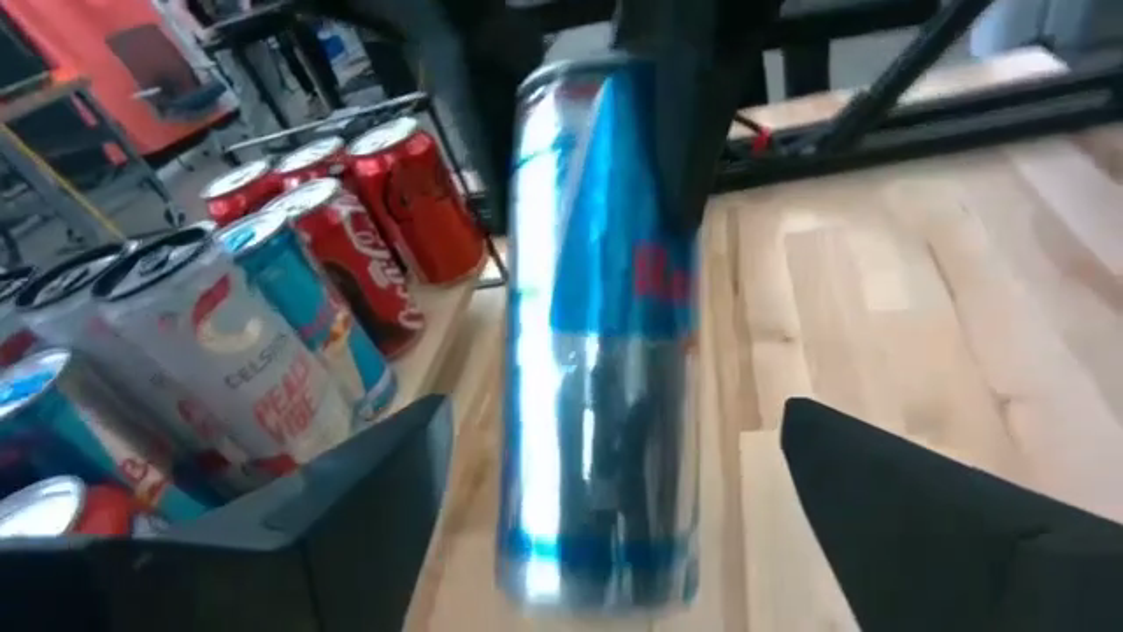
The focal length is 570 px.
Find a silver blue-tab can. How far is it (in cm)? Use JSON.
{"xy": [599, 508], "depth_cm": 12.5}
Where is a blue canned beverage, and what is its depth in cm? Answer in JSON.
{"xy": [258, 237], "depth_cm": 29.9}
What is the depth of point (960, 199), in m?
0.433
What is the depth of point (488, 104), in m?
0.158
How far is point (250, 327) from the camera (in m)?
0.270
